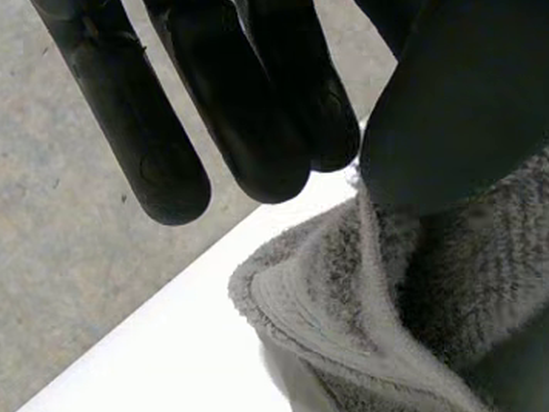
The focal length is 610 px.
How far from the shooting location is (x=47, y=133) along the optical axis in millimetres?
642

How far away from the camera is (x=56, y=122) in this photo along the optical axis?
0.646m

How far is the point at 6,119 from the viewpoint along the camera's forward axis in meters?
0.625

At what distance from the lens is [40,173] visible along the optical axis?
25.41 inches
